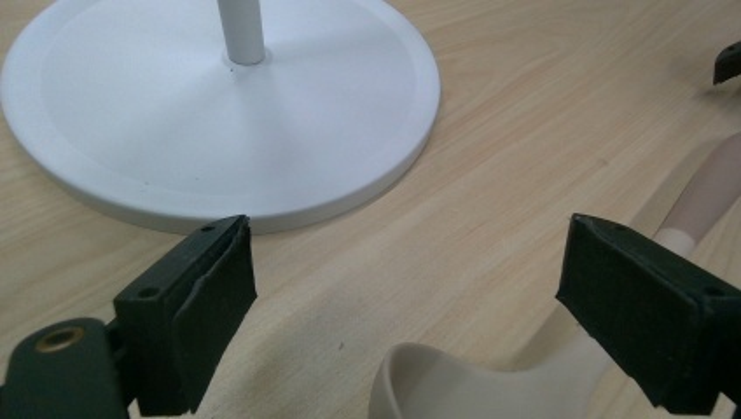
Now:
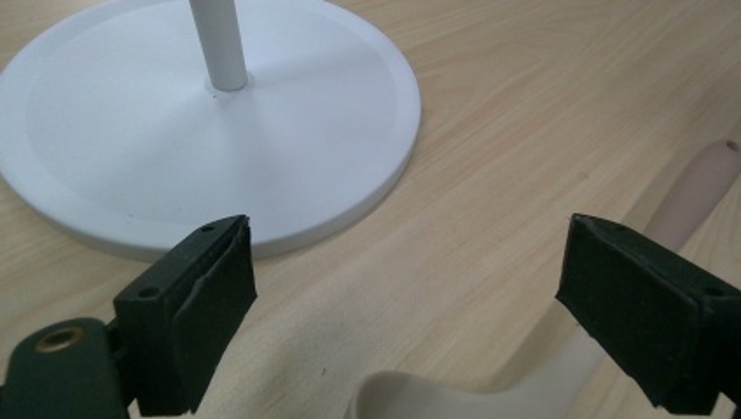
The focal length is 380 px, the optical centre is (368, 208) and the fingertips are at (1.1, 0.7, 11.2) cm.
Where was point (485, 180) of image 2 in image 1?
[503, 163]
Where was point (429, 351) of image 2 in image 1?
[448, 329]
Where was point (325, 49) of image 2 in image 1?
[344, 28]
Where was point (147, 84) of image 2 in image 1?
[164, 55]
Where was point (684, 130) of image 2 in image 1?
[706, 120]
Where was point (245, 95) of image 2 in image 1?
[262, 69]
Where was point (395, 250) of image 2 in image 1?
[414, 228]
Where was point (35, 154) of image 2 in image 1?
[51, 119]
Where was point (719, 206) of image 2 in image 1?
out of view
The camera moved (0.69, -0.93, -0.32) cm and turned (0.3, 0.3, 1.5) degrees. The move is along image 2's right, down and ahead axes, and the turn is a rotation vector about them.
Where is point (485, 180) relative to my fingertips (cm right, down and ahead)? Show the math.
Match in image 1: (503, 163)
Lens distortion: small
Without the rotation = (503, 163) rotated by (-0.3, -0.3, -1.5) degrees = (499, 162)
Disparity in y = 162 - 180 = -18 px
Pixels from centre = 162 - 208 = -46 px
Depth = (focal length * move down - pixels from centre * move ahead) / disparity = (380 * (-0.93) - (-46) * (-0.32)) / (-18) = (-353.4 - 14.72) / (-18) = -368.12 / (-18) = 20.5 cm
Right of the camera = (x - centre x) * depth / focal length = (485 - 368) * 20.5 / 380 = 6.3 cm
Down from the camera = (y - centre y) * depth / focal length = (180 - 208) * 20.5 / 380 = -1.5 cm
From the fingertips = (right, down, depth) - fingertips = (6.3, -1.5, 20.5) - (1.1, 0.7, 11.2) = (5.2, -2.2, 9.3) cm
Would closing now pinch that exact spot? no
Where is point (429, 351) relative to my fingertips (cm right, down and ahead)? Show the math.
Match in image 1: (448, 329)
Lens distortion: small
Without the rotation = (448, 329) rotated by (-0.3, -0.3, -1.5) degrees = (449, 329)
Disparity in y = 329 - 351 = -22 px
Pixels from centre = 329 - 208 = 121 px
Depth = (focal length * move down - pixels from centre * move ahead) / disparity = (380 * (-0.93) - 121 * (-0.32)) / (-22) = (-353.4 - (-38.72)) / (-22) = -314.68 / (-22) = 14.3 cm
Right of the camera = (x - centre x) * depth / focal length = (429 - 368) * 14.3 / 380 = 2.3 cm
Down from the camera = (y - centre y) * depth / focal length = (351 - 208) * 14.3 / 380 = 5.4 cm
From the fingertips = (right, down, depth) - fingertips = (2.3, 5.4, 14.3) - (1.1, 0.7, 11.2) = (1.2, 4.7, 3.1) cm
Would closing now pinch that exact spot? no
